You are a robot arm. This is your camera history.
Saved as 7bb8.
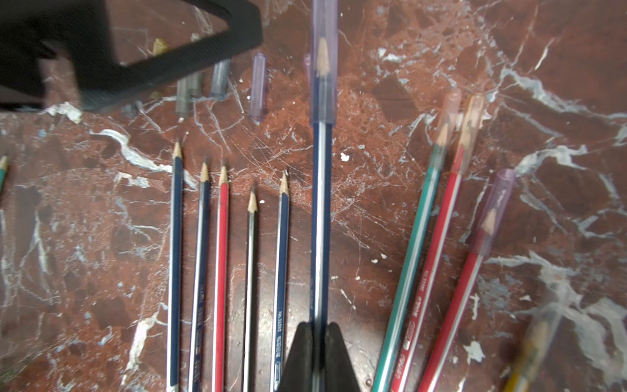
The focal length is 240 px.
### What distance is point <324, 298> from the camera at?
~9.0 cm.

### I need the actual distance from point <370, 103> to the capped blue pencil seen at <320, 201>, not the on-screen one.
~10.3 cm.

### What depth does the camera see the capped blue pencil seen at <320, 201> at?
~8.8 cm.

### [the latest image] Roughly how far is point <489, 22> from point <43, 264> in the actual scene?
~38.7 cm.

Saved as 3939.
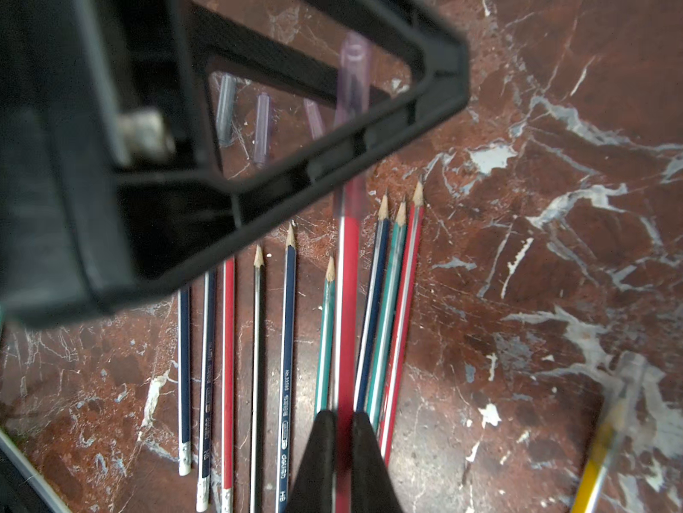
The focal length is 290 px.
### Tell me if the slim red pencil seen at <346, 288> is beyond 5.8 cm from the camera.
Yes.

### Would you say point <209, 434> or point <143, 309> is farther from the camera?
Point <143, 309>.

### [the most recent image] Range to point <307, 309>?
~18.0 cm.

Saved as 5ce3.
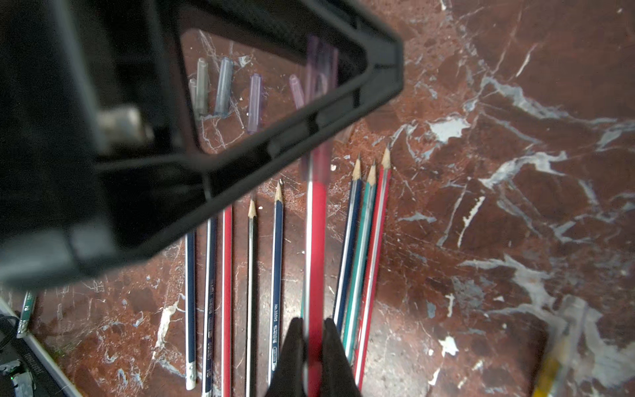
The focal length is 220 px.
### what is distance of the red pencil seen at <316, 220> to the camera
~7.6 cm.

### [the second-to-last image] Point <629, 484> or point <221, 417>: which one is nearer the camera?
Point <629, 484>.

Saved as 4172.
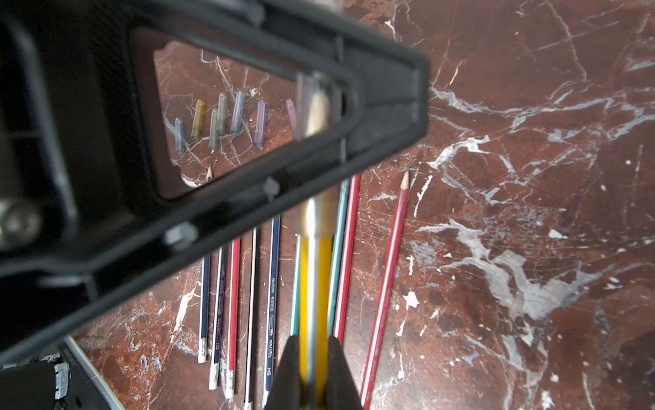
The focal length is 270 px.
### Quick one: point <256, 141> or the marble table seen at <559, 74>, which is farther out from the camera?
Point <256, 141>.

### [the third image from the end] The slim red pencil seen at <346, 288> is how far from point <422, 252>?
~8.9 cm.

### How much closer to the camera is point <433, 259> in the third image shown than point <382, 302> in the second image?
2.3 cm.

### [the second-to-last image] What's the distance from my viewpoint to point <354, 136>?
~16.2 cm.

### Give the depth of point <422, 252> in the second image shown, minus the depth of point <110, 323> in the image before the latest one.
-5.8 cm.

